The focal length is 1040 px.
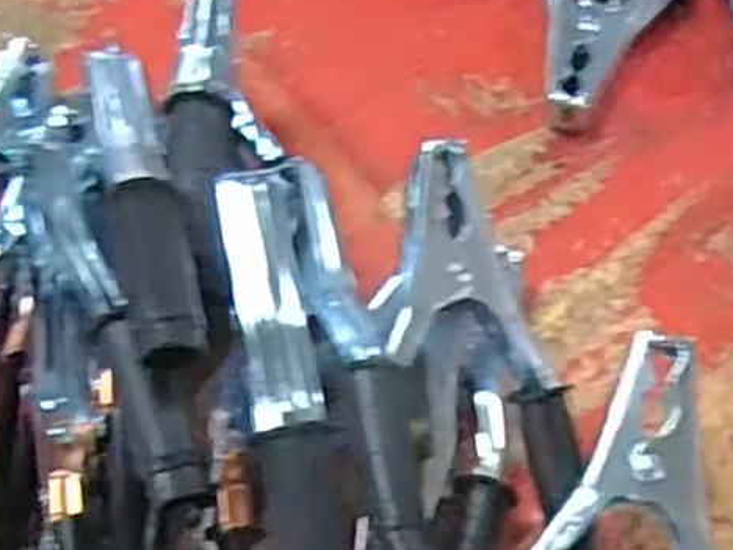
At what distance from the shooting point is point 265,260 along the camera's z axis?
12.53 inches

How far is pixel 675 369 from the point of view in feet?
1.084

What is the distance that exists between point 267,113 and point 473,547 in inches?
8.39

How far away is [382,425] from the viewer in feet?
1.005

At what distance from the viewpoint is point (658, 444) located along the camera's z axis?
32.6 cm

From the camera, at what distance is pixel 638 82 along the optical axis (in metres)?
0.465

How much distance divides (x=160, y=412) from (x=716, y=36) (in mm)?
327

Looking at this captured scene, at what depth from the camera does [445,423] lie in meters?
0.354

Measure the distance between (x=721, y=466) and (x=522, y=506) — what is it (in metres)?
0.077

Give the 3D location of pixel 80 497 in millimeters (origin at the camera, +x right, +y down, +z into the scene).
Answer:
(-91, 71, 327)

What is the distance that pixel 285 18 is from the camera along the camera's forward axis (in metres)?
0.494

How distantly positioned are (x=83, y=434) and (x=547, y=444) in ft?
0.506

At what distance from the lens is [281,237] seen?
1.088ft

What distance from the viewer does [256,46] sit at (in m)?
0.482

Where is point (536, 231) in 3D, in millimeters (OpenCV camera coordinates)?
(69, -18, 431)

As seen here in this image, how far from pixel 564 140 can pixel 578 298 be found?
7.7 cm

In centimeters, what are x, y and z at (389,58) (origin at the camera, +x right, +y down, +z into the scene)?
(1.0, -9.9, 48.3)
